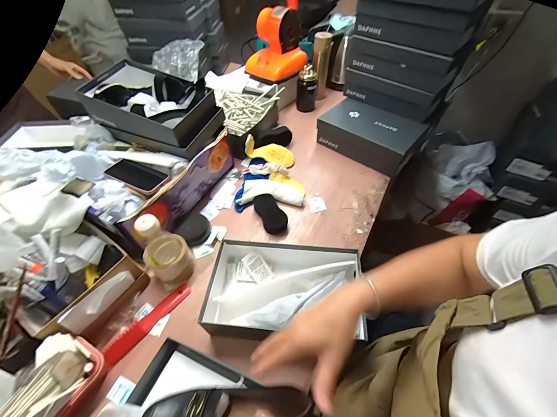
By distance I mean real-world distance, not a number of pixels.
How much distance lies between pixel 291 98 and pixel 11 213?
0.892 meters

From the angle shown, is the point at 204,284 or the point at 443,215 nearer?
the point at 204,284

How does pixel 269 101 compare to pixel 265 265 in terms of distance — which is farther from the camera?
pixel 269 101

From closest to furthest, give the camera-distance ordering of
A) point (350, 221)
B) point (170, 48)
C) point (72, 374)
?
point (72, 374), point (350, 221), point (170, 48)

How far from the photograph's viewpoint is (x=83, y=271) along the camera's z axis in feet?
1.945

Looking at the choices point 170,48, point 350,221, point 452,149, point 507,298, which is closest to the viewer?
point 507,298

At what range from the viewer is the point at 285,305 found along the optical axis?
0.484m

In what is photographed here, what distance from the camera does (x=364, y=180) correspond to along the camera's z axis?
773mm

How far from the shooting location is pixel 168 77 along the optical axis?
2.217ft

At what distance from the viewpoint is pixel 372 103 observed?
2.874ft

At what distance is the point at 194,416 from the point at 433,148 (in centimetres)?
124.4

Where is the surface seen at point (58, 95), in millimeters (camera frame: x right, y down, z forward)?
(-779, -401, 906)

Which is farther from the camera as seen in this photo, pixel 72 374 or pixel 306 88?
pixel 306 88

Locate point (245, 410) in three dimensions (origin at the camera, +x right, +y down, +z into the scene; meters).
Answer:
(-0.047, 0.286, 0.362)

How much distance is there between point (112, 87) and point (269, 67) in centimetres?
54.1

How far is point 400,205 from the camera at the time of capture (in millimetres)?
1014

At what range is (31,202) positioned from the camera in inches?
21.63

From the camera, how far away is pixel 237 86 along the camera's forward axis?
38.26 inches

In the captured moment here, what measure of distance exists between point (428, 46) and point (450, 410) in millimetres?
787

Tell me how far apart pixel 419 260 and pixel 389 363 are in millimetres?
210

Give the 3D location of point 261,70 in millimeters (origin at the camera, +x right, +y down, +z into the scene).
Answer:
(-64, -530, 982)

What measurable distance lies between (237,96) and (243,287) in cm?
66.1

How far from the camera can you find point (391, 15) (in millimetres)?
702
